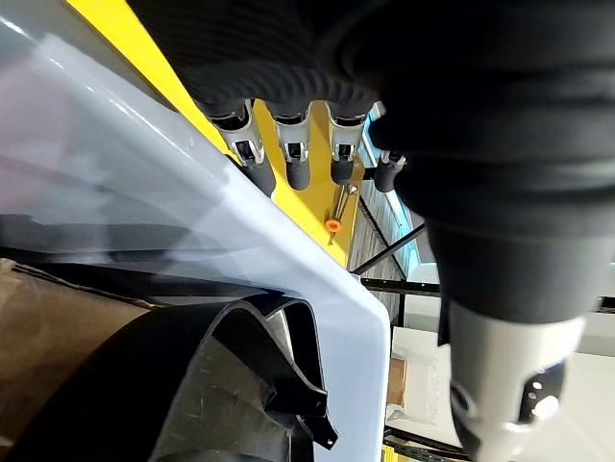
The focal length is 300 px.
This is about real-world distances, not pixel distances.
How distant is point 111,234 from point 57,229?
0.053ft

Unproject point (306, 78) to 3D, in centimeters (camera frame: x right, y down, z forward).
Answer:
(-0.2, -4.4, 7.8)

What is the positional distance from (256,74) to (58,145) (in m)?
0.050

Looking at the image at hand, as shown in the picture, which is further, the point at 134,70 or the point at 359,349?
the point at 359,349

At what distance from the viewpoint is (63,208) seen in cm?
9.4

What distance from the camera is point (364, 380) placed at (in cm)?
32.0

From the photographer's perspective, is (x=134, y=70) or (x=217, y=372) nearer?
(x=134, y=70)

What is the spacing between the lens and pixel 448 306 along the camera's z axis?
7.7 centimetres

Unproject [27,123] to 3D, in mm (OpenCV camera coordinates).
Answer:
(-59, -26, 62)

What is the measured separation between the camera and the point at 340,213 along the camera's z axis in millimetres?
746

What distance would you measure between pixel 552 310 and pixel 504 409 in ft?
0.105

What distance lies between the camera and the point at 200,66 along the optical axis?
79mm

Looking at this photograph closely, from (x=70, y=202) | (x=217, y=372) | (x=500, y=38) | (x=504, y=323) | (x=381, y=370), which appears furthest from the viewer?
(x=381, y=370)

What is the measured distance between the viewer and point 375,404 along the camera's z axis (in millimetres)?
311

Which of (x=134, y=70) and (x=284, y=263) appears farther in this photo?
(x=284, y=263)

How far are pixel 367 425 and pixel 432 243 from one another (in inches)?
11.81

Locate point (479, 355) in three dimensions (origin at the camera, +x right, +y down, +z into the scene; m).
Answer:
(0.041, 0.026, 0.074)

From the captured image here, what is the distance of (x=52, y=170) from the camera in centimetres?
7.7

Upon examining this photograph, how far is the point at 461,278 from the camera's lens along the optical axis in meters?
0.068

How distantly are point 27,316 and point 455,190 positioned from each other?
127 mm

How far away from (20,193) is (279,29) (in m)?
0.084

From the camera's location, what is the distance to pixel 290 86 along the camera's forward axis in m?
0.083

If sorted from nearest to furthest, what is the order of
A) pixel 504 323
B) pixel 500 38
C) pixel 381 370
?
pixel 500 38
pixel 504 323
pixel 381 370
